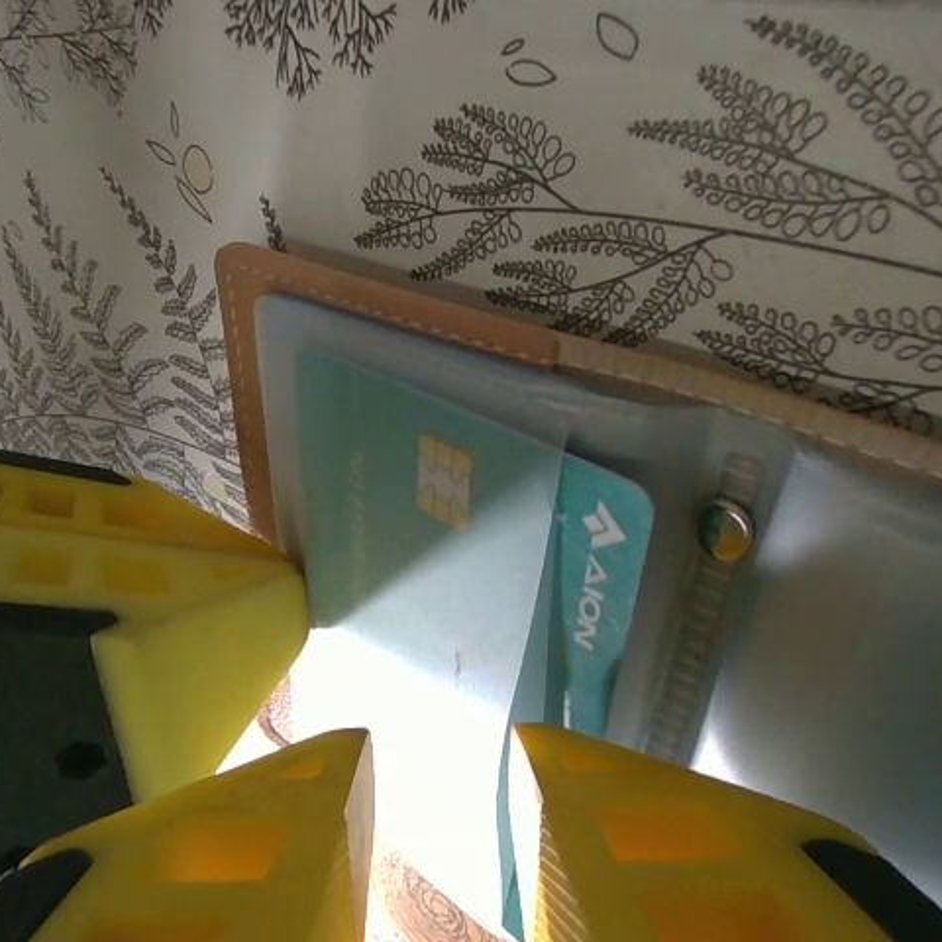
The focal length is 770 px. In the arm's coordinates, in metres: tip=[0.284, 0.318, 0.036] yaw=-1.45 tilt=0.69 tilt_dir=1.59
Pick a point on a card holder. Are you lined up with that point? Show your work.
Card holder: at (852, 672)
Where the gripper would land if lowered straight down: (506, 705)
Gap right in the image: about 0.039 m
Gap up in the image: about 0.019 m
Image right, in the arm's axes = (cos(yaw), sin(yaw)) = (cos(-1.45), sin(-1.45)) = (0.121, -0.993)
Image up, in the arm's axes = (-sin(yaw), cos(yaw)) = (0.993, 0.121)
Move = gap right * image right + gap up * image up = 0.039 * (0.121, -0.993) + 0.019 * (0.993, 0.121) = (0.024, -0.036) m
Goal = tip + move = (0.284, 0.318) + (0.024, -0.036) = (0.308, 0.282) m
Length of the move = sqrt(0.024^2 + (-0.036)^2) = 0.043 m
Lined up (within 0.02 m)? 0.043 >= 0.02, so no
